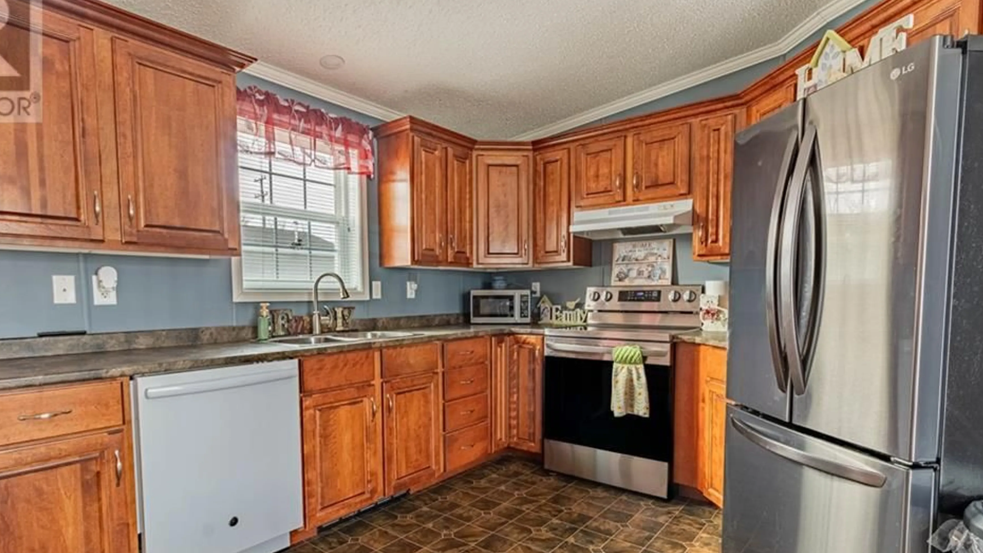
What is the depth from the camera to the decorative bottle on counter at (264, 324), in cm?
268.8
